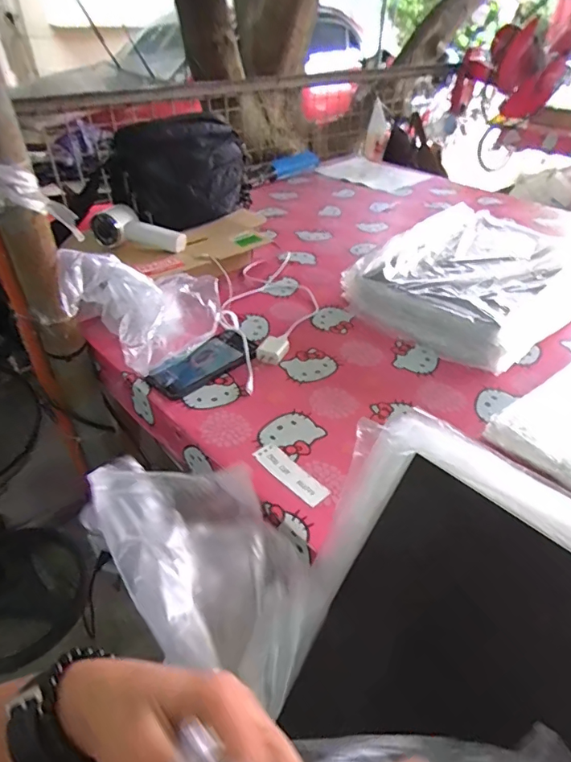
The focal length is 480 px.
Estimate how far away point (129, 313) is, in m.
0.651
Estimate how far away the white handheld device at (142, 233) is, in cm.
86.2
